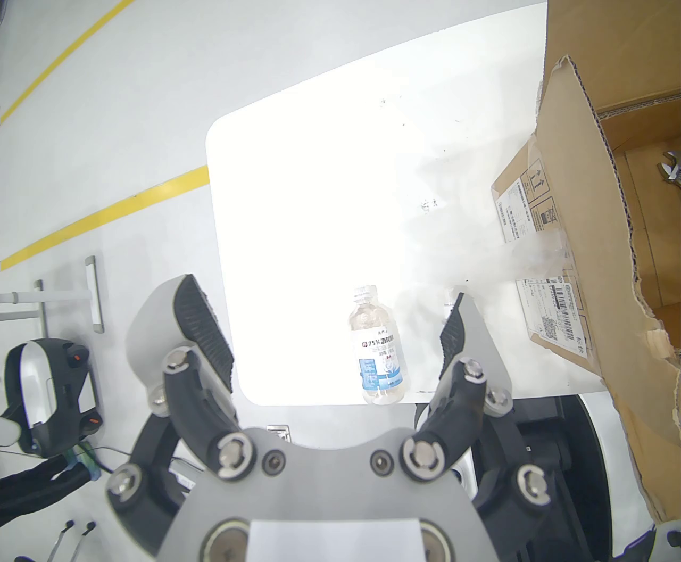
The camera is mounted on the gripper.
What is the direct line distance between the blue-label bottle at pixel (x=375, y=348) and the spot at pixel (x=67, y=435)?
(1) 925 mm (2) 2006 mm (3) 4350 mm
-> 2
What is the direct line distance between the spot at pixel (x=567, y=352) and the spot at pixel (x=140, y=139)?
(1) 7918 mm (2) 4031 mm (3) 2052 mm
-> 3
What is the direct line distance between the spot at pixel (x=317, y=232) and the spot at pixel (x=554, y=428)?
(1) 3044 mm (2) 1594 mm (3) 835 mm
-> 3
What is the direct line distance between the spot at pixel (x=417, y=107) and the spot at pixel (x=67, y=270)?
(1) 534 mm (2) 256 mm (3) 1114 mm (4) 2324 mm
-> 4
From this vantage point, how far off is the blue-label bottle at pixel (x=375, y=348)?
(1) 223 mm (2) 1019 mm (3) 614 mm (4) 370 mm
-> 4
